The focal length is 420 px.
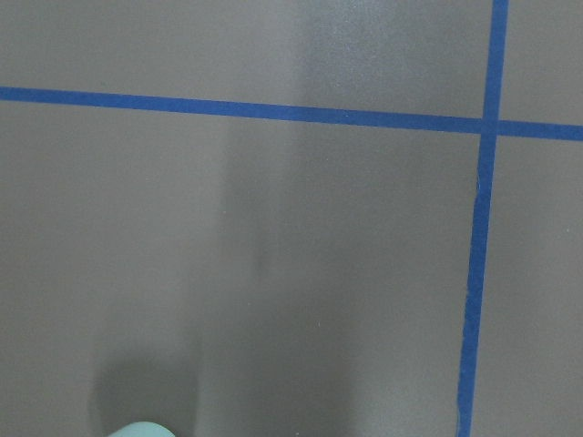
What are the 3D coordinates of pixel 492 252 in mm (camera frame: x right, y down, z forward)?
(130, 23, 273)

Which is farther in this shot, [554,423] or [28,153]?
[28,153]

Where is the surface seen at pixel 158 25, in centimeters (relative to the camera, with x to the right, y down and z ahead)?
(-9.6, -13.7, 30.1)

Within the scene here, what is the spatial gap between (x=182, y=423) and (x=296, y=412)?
3.13 inches

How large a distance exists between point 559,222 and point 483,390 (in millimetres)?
119

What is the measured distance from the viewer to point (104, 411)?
0.29 meters

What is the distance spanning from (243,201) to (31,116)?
0.563ft

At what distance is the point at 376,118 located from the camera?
0.28m

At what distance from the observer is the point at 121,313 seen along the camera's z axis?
297 mm

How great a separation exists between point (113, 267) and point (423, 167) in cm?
22.5

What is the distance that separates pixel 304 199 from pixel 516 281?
0.482 ft

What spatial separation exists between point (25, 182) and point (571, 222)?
378 millimetres

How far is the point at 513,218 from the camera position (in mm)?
273

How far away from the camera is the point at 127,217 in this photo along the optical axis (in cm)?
29.9

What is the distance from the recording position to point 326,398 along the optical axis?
0.920 feet

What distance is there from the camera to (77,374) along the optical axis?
298 mm

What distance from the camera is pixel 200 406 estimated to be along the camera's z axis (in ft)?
0.95

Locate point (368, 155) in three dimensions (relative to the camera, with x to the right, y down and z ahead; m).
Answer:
(0.052, -0.042, 0.283)

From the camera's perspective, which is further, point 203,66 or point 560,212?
point 203,66

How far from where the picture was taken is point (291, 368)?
0.28 metres

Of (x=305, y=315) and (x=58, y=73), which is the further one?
(x=58, y=73)
